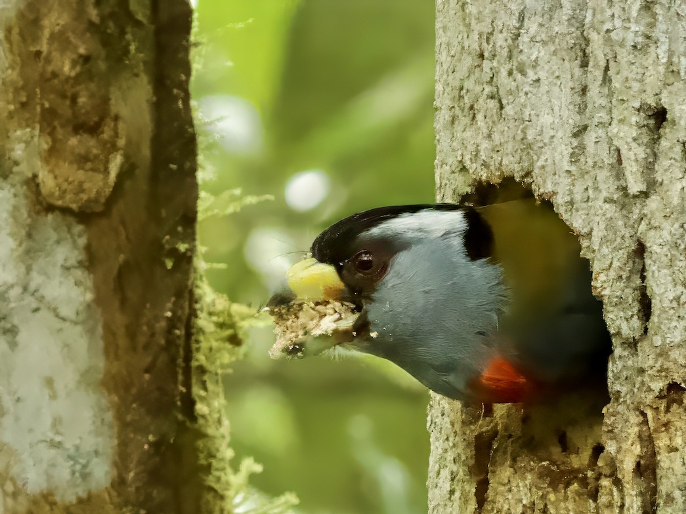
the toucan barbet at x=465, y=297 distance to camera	29.2 cm
